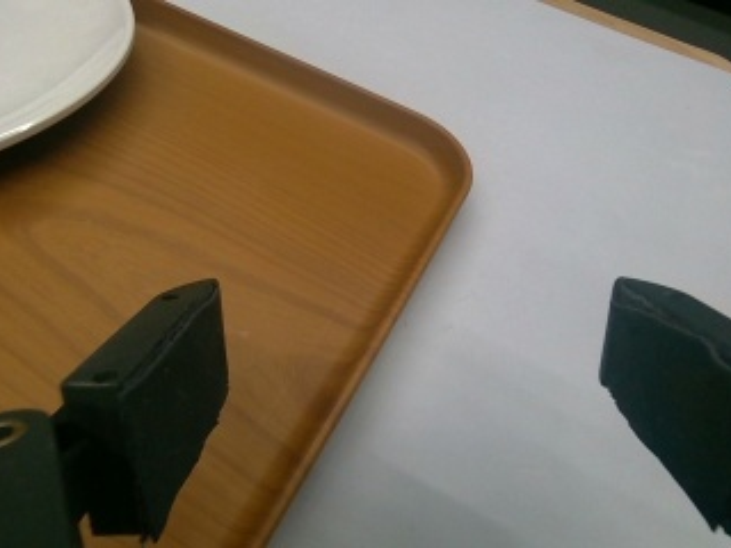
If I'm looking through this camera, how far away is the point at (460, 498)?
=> 131 mm
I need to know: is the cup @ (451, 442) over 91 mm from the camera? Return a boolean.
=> not in the image
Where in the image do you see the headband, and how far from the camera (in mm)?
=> headband not found
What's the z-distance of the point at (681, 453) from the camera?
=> 77 mm
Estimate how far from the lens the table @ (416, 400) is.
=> 146 mm
